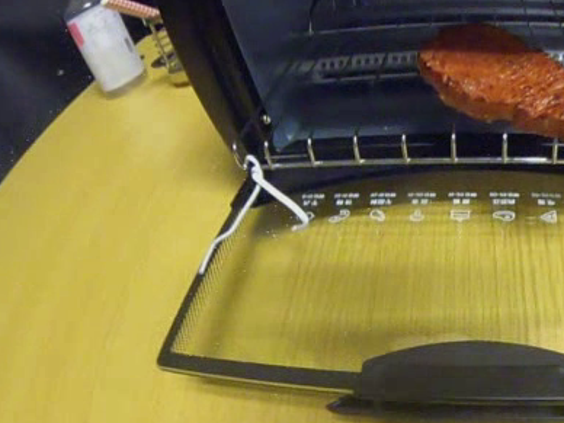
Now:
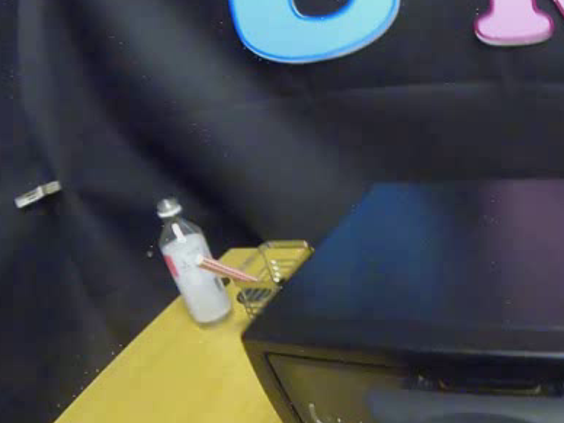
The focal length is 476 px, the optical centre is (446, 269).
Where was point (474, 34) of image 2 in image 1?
out of view
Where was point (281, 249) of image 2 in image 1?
hidden
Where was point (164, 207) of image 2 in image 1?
out of view
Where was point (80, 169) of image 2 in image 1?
out of view
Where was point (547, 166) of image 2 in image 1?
out of view
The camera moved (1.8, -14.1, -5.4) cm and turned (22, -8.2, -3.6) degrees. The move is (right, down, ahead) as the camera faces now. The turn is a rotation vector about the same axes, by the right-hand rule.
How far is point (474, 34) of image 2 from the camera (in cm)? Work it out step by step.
Same point in image 1: out of view, so can't triangulate
Depth: about 63.2 cm
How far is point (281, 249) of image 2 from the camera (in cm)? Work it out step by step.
Same point in image 1: hidden, so can't triangulate
Depth: about 66.7 cm
